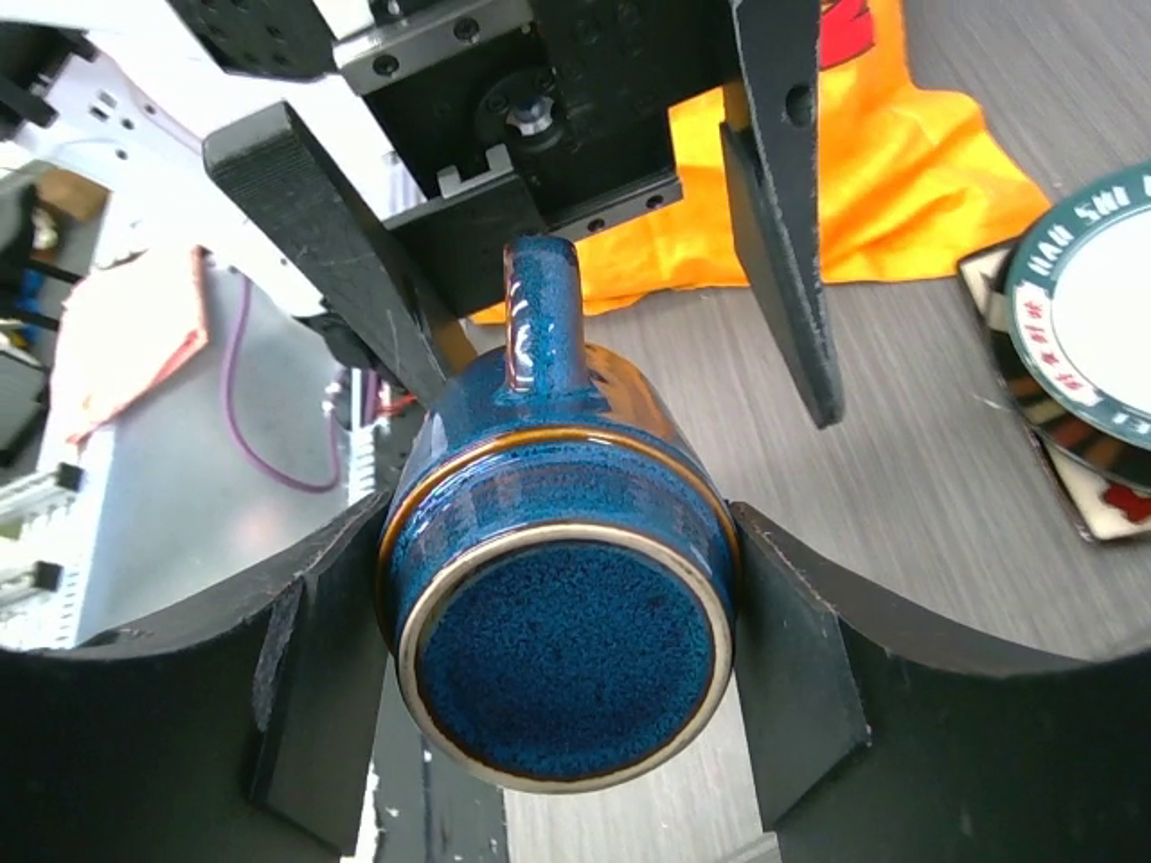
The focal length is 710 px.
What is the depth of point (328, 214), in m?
0.161
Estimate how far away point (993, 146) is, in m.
0.514
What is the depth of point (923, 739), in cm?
6.0
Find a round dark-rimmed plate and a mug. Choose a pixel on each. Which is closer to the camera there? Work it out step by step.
Round dark-rimmed plate: pixel (1076, 288), depth ≈ 43.0 cm
Mug: pixel (562, 552), depth ≈ 10.0 cm
Comparison: 10.0 < 43.0
Closer: mug
